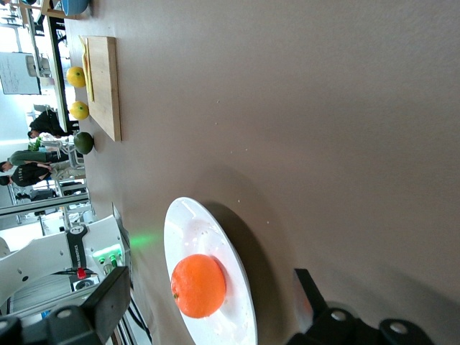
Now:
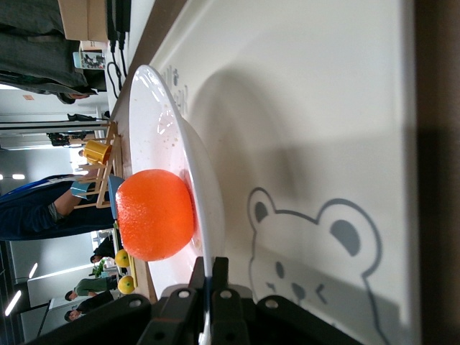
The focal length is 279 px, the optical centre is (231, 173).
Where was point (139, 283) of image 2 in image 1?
[97, 92]
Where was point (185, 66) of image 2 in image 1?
out of view
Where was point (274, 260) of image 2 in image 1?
out of view
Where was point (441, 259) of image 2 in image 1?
out of view
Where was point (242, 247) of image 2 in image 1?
out of view
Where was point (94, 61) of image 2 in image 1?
out of view
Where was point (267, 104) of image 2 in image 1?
out of view
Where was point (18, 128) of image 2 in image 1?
out of view
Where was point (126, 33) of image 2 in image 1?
out of view
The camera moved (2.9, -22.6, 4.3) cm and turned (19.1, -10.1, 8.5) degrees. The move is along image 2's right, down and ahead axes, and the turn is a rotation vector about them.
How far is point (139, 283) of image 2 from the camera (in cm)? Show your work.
In image 1: (97, 92)
Lens distortion: small
Without the rotation = (97, 92) rotated by (-19.1, 10.1, -8.5) degrees = (153, 204)
Parallax in y = 204 − 283 = -79 px
Pixels from centre = 204 − 173 = 31 px
Depth = (focal length × move down − pixels from centre × move ahead) ÷ parallax = (279 × (-22.6) − 31 × 4.3) ÷ (-79) = (-6305.4 − 133.3) ÷ (-79) = -6438.7 ÷ (-79) = 81.5 cm
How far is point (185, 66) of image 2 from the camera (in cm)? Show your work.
In image 1: out of view, so can't triangulate
Depth ≈ 28.8 cm
